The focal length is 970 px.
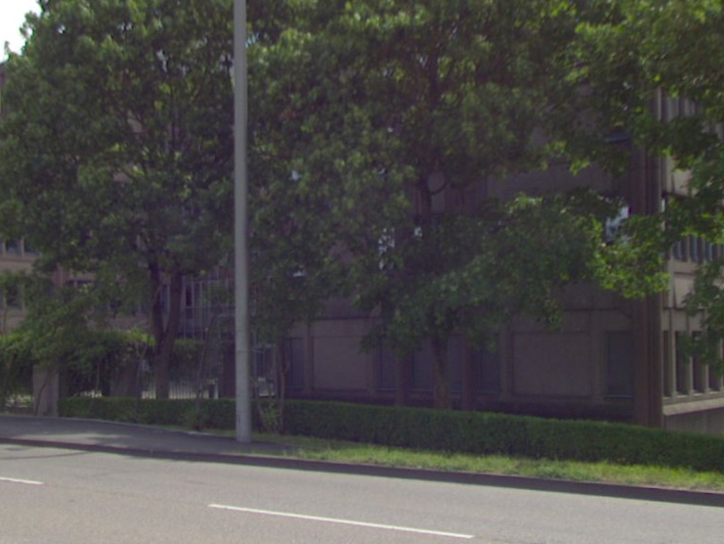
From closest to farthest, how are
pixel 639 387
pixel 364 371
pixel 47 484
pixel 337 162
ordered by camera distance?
pixel 47 484 < pixel 337 162 < pixel 639 387 < pixel 364 371

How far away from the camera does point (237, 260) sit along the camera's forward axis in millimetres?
18437

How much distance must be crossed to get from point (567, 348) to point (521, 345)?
1371 mm

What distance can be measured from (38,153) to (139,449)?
28.5 feet

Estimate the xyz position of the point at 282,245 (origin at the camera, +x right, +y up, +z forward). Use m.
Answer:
(-1.48, 0.48, 18.15)

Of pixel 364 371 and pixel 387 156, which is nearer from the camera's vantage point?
pixel 387 156

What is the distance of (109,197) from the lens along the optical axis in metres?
21.4

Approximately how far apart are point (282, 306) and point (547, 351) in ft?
32.9

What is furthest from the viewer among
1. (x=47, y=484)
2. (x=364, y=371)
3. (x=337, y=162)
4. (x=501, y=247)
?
(x=364, y=371)

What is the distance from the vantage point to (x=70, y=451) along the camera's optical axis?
16325 mm

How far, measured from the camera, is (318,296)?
65.8 ft

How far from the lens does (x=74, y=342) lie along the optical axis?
24991 millimetres

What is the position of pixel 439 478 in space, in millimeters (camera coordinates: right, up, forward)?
(951, -2519, 12235)

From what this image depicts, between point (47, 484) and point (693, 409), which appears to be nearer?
point (47, 484)

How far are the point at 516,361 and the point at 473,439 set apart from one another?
9.75 meters

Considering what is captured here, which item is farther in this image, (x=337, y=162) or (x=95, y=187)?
(x=95, y=187)

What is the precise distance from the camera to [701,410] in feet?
91.6

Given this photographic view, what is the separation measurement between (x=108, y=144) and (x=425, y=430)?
11.8m

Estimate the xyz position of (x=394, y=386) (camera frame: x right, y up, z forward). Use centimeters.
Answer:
(100, -352, 3091)

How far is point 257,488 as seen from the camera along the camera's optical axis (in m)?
11.6

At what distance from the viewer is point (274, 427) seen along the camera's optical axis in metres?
21.1

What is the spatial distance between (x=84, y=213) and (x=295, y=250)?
528cm

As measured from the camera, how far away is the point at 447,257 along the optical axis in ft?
63.7
